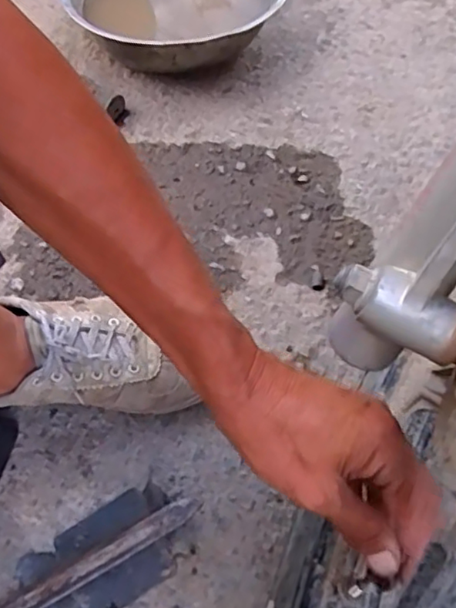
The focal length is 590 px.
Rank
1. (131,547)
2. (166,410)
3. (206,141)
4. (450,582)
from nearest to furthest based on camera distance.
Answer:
(450,582) → (131,547) → (166,410) → (206,141)

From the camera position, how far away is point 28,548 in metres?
0.489

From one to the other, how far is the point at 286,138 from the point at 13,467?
1.492 feet

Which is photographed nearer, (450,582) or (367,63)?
(450,582)

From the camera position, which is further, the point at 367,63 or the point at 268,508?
the point at 367,63

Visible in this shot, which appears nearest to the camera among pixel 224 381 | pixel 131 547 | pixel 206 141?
pixel 224 381

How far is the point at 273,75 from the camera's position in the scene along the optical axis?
0.739 metres

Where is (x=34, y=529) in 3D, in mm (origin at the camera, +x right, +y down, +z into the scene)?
(-159, 181, 495)

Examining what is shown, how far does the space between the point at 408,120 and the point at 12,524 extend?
0.591 metres

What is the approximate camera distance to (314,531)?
0.445 meters

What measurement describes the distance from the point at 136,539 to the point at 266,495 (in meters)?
0.112

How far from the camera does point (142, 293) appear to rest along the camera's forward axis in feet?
1.058

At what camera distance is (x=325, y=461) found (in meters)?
0.332

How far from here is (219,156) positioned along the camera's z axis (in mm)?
676

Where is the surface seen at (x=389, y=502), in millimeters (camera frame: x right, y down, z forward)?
(84, 103, 342)

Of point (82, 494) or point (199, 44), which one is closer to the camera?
point (82, 494)

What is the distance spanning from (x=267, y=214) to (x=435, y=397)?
279mm

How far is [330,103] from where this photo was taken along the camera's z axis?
0.721 m

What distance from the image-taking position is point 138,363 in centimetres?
51.2

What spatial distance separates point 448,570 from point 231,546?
24.6cm

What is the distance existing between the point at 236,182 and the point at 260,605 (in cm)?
40.4

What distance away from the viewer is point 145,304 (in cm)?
32.6

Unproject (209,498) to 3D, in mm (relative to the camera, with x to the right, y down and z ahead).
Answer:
(-17, 156, 509)
